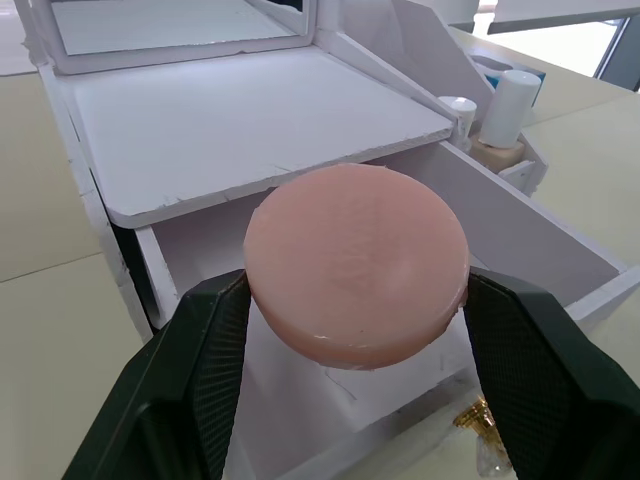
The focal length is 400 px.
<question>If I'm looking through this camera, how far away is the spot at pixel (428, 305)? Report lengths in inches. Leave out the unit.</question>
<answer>3</answer>
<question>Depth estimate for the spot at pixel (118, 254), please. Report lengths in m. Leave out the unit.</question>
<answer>0.12</answer>
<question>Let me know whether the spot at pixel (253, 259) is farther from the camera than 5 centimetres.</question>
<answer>yes</answer>
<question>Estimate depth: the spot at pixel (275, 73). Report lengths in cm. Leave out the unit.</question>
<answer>21</answer>
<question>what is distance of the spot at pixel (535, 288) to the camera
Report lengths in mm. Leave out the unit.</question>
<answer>81</answer>
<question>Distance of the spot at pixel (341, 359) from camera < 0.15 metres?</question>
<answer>yes</answer>
